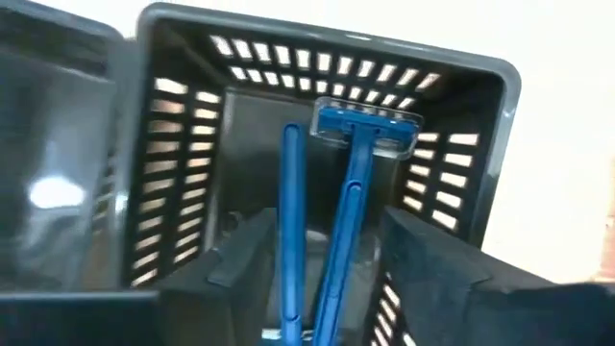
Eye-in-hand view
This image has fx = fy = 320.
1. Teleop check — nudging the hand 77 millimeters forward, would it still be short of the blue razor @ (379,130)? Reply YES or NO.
NO
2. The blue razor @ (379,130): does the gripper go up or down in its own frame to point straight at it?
up
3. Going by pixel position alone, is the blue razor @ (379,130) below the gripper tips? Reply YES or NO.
NO
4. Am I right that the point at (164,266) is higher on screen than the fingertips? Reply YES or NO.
NO
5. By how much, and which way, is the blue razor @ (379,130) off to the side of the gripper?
0.8 inches to the right
